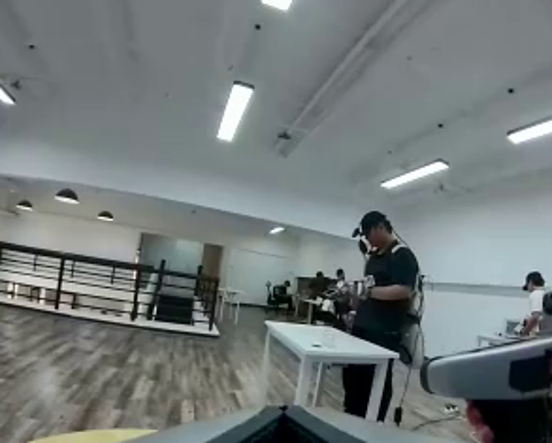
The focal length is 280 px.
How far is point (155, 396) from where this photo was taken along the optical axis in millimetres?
1854

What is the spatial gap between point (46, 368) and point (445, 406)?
3910 millimetres

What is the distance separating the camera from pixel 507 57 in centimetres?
221.6

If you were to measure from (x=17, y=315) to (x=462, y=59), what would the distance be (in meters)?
6.192

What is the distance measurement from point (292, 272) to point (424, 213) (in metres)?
2.953

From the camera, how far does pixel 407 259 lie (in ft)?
6.002

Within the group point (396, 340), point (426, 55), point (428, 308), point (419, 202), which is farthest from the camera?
point (419, 202)

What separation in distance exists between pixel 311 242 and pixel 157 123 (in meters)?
3.752

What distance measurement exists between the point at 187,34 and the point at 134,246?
3.889m

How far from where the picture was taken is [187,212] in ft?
18.135

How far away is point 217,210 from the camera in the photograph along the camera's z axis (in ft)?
15.616

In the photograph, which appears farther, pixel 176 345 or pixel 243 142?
pixel 243 142

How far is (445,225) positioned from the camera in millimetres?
4834

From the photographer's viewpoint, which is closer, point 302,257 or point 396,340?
point 396,340

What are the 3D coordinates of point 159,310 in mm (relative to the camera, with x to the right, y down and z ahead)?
(-2193, 1597, 4904)

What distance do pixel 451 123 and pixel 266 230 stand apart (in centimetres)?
382.4

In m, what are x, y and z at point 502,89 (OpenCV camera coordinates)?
(2.427, -1.545, 2.580)

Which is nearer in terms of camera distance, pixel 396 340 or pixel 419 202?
pixel 396 340

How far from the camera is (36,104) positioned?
3.931m

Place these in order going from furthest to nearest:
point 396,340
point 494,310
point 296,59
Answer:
point 494,310 > point 296,59 > point 396,340

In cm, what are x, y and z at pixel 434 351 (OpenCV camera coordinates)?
(292.0, 229.0, 442.4)

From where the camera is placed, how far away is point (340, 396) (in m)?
2.457

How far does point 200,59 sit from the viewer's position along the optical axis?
3370 mm
